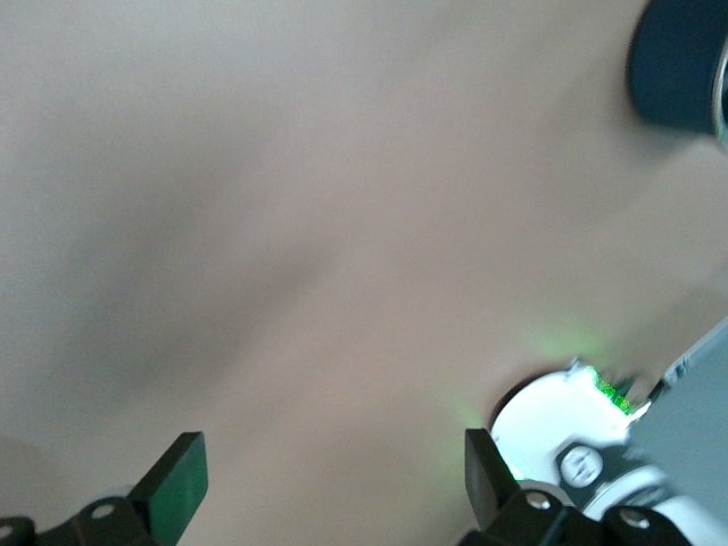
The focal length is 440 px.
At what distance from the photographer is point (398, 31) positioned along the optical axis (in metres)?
0.310

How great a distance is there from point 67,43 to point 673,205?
22.92 inches

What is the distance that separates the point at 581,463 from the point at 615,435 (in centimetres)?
7.7

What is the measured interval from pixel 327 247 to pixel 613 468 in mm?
396

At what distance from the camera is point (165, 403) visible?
39.4 centimetres

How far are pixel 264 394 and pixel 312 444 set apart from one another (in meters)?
0.099

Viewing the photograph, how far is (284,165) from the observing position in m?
0.329

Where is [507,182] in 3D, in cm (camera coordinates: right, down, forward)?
(13.0, -8.5, 40.5)

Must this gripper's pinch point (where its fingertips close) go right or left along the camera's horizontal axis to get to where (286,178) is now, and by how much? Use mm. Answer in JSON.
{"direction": "left", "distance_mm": 50}

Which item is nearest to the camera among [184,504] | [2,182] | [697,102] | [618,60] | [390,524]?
[184,504]

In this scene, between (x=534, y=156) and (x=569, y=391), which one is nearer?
(x=534, y=156)

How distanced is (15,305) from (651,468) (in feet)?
2.139

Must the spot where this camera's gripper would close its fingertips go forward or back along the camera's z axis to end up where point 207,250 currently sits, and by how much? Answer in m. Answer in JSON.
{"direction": "forward", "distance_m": 0.176}

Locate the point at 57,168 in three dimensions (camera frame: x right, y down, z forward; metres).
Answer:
(-0.199, -0.068, 0.280)

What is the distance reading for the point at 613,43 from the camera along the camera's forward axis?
37.2cm

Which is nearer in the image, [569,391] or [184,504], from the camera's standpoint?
[184,504]

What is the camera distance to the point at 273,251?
359mm

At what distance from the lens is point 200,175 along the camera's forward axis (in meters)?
0.312

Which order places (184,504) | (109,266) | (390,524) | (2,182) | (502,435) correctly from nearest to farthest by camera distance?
(184,504) → (2,182) → (109,266) → (502,435) → (390,524)

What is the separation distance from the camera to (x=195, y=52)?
10.83 inches

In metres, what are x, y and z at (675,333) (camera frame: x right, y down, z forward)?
(0.450, 0.086, 0.636)

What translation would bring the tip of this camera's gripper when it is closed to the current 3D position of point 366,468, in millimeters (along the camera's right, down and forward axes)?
(11, 178, 376)

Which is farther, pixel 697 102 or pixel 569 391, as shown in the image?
pixel 569 391

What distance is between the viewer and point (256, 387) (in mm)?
422

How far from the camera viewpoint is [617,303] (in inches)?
21.75

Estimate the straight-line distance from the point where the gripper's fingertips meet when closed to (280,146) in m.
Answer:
0.226

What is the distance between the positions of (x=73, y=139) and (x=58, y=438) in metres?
0.260
